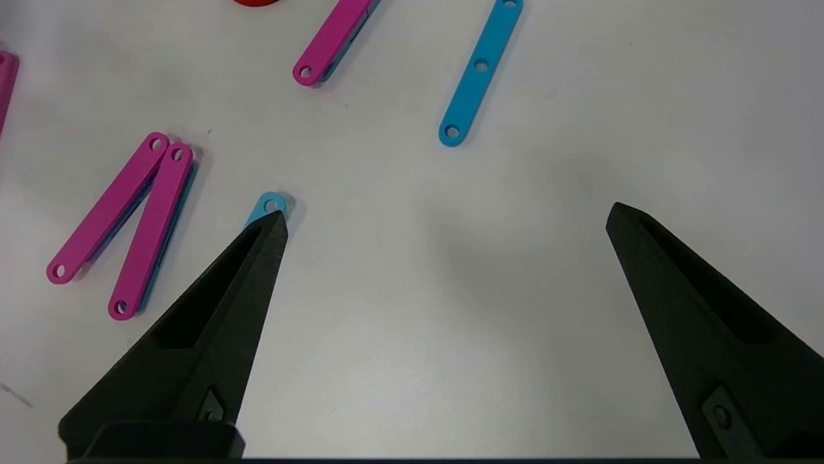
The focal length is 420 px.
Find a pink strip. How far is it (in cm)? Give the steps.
Pixel: (176, 165)
Edge pixels: (119, 319), (183, 144)
Span in the image = sqrt((183 - 119)^2 + (319 - 144)^2) = 186 px
Real span: about 12.8 cm
Distance from the camera = focal length * real span / span in the image = 420 * 12.8 / 186 = 28.9 cm
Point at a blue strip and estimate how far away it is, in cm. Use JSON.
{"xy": [502, 21], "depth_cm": 28.4}
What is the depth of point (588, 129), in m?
0.273
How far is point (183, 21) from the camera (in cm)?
32.6
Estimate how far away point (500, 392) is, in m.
0.253
